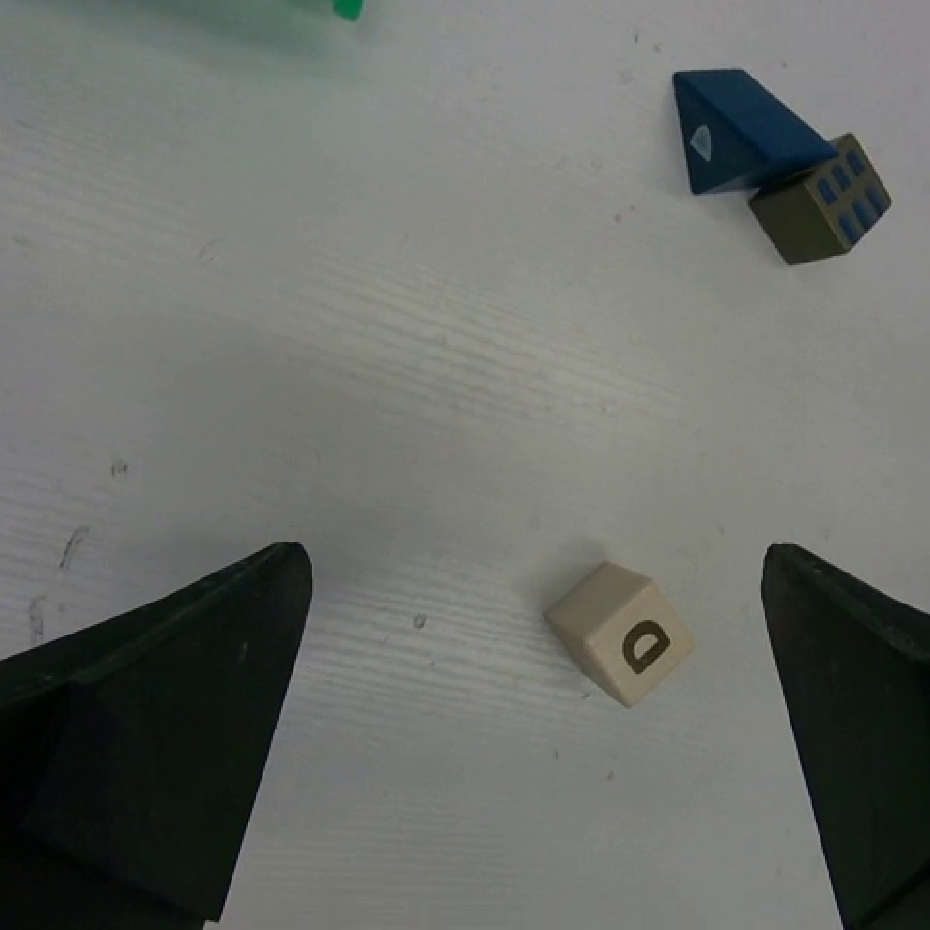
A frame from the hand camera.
To grab the lettered cube at pixel (617, 632), should the gripper move toward the left or right side of the image? -> right
Is the pixel column number of the lettered cube at pixel (617, 632) higher than that of the image's centre column? -> yes
